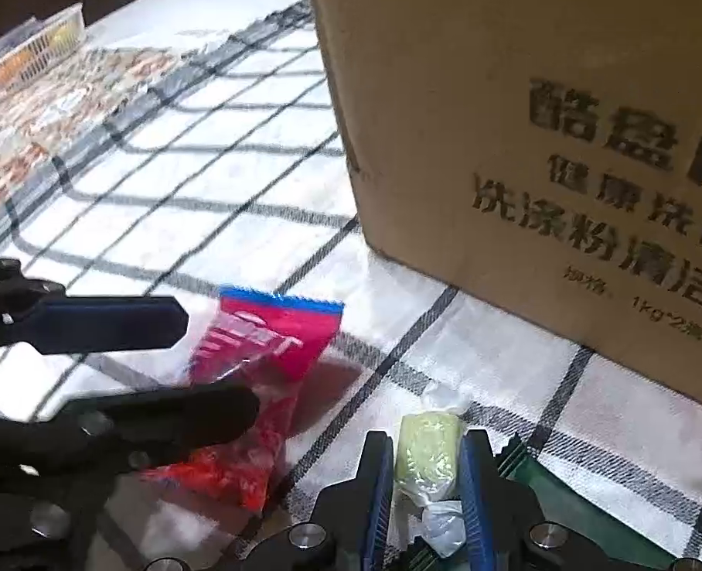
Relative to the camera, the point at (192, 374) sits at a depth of 5.6 inches.
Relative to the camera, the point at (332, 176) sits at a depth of 9.4 inches.
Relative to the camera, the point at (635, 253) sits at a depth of 4.1 inches.
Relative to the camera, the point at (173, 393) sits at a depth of 4.2 inches.
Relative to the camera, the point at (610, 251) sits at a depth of 4.3 inches.
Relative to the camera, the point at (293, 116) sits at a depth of 11.4 inches.
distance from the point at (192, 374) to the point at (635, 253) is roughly 5.2 inches
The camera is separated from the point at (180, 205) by 9.9 inches.
